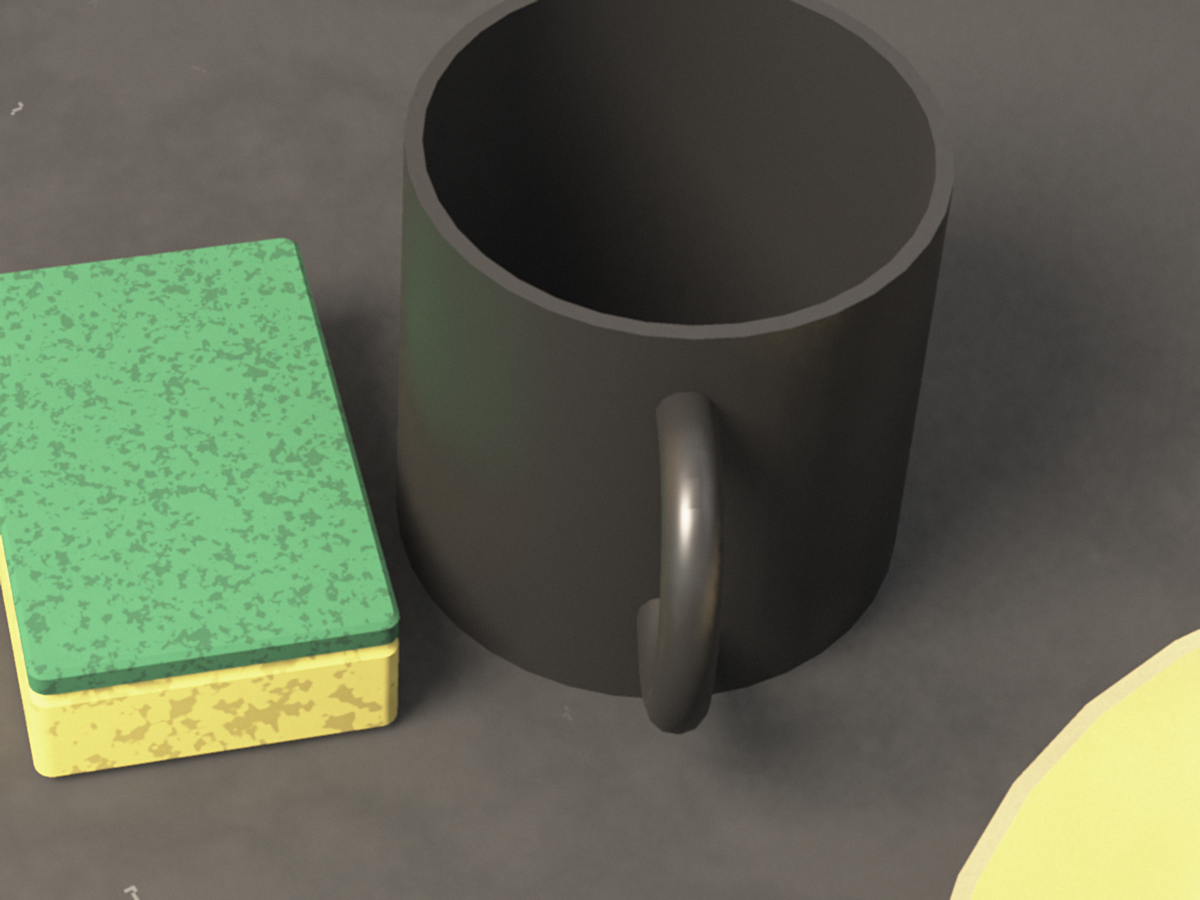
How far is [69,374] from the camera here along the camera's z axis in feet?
2.219

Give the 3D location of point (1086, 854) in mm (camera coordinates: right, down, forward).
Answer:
(77, 64, 613)

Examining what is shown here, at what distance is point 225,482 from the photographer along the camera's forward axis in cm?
66.1

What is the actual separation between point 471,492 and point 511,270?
0.218 feet

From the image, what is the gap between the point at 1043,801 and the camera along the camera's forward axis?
605 millimetres

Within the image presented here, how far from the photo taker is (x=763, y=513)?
0.639 m

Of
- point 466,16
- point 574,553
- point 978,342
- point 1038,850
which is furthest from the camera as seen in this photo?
point 466,16

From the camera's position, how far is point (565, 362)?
2.016 feet

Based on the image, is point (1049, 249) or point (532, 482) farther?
point (1049, 249)

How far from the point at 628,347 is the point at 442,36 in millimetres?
195

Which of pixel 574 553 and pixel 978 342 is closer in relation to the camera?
pixel 574 553

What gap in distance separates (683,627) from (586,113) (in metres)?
0.121

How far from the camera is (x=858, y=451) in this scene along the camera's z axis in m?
0.643

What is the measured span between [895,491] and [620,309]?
0.255ft

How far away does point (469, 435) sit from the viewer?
642 mm

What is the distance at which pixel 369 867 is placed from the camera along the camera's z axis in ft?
2.104

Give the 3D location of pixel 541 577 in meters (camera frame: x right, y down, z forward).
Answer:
(-0.010, 0.022, 0.653)
